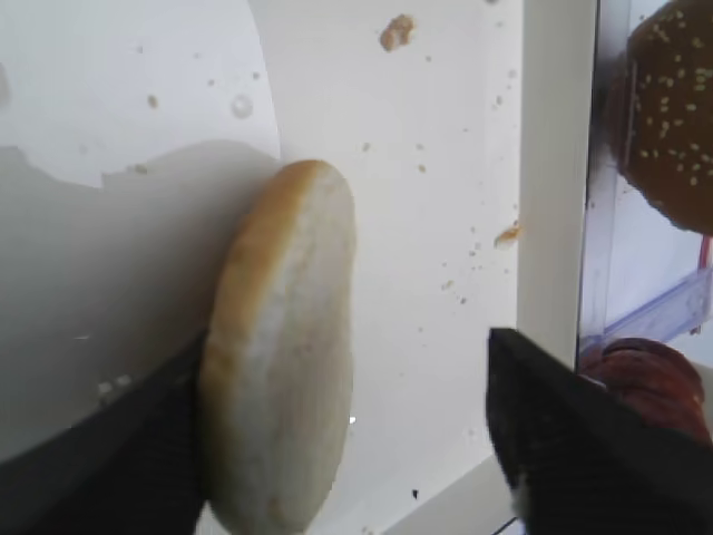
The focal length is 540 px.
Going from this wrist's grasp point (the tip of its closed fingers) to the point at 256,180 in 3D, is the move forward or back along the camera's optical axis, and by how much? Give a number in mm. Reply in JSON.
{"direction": "forward", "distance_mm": 30}

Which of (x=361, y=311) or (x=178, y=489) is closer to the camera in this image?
(x=178, y=489)

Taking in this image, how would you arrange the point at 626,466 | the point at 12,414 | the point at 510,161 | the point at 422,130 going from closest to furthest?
1. the point at 626,466
2. the point at 12,414
3. the point at 422,130
4. the point at 510,161

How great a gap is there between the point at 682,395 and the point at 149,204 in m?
0.225

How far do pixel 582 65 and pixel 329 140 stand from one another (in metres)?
0.100

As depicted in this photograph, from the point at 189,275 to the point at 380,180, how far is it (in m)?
0.067

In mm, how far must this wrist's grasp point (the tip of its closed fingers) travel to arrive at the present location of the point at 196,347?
36

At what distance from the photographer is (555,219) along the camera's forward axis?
0.218 meters

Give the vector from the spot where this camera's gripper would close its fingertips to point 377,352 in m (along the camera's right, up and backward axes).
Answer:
(0.006, -0.011, -0.073)

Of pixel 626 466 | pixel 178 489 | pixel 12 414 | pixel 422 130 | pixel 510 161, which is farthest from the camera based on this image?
pixel 510 161

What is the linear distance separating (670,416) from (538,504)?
0.167 m

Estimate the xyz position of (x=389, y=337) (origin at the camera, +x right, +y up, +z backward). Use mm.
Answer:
(11, -34, -195)

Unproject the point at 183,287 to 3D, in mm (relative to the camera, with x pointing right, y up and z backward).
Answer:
(-46, -12, -145)

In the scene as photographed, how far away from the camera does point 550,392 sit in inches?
3.46

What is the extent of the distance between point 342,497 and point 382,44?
0.515ft

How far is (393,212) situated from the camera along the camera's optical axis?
0.603 feet

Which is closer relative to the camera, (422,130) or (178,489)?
(178,489)

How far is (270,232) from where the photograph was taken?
115 millimetres

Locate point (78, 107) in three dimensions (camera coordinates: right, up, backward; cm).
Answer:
(-6.2, 3.0, -12.2)

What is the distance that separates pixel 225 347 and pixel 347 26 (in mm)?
100

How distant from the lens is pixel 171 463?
0.085 m

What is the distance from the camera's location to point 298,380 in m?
0.120

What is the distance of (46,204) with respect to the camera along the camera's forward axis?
12.2 centimetres

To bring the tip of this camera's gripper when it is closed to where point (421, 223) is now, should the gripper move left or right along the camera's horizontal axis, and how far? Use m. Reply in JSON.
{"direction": "right", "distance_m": 0.022}

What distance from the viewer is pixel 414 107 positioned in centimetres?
17.9

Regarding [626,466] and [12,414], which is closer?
[626,466]

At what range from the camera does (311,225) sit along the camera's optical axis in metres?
0.123
